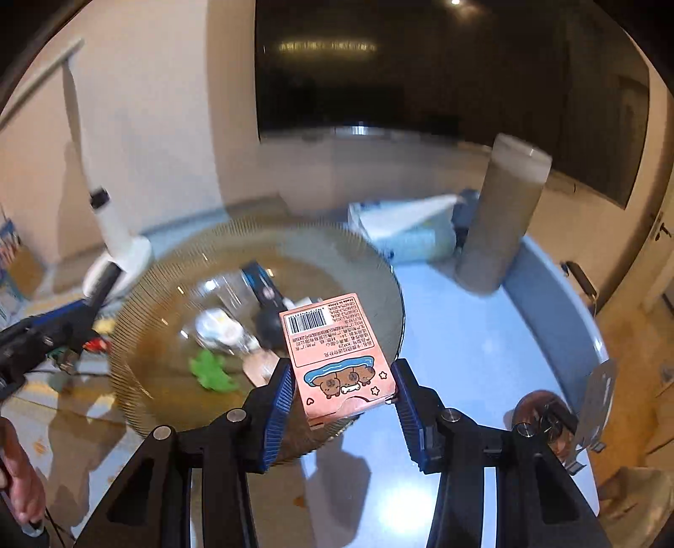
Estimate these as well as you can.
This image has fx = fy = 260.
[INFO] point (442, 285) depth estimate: 32.9 cm
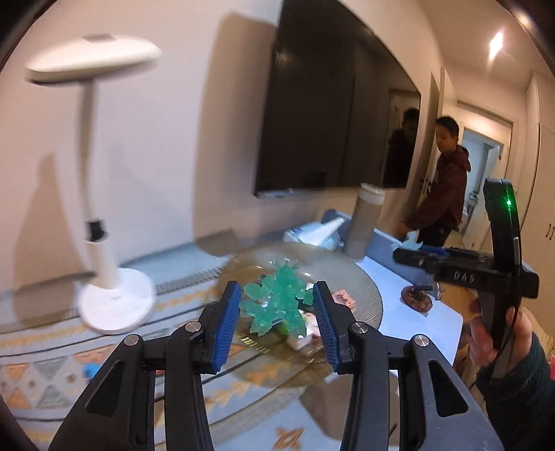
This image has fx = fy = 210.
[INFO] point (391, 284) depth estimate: 47.4 cm
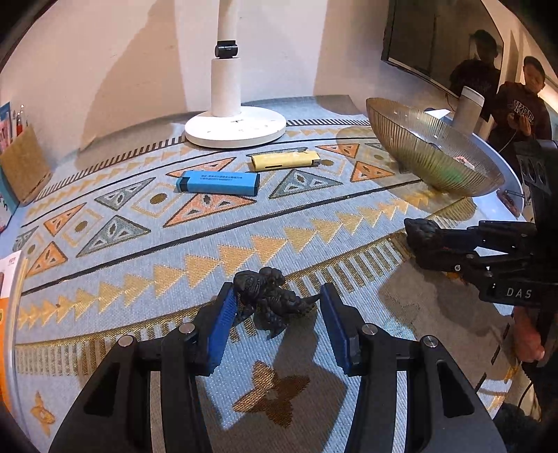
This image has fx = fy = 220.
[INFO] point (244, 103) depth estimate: 36.6 cm
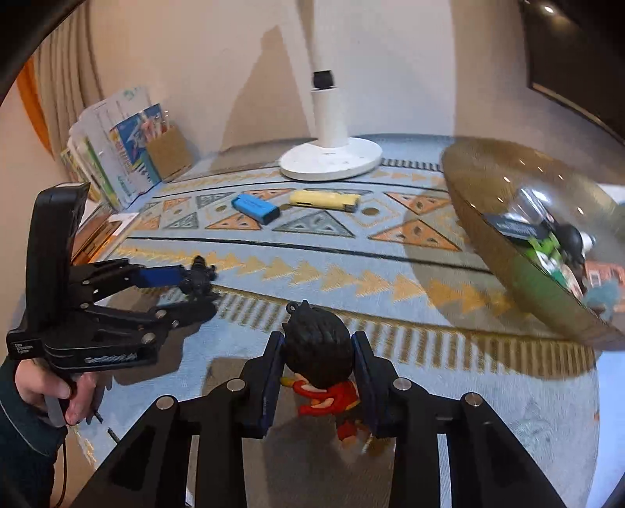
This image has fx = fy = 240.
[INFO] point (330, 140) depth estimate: 33.7 cm
